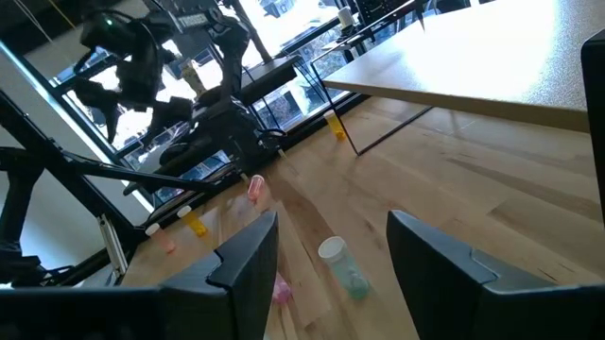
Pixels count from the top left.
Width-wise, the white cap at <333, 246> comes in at 26 mm.
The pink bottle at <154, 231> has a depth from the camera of 589 mm.
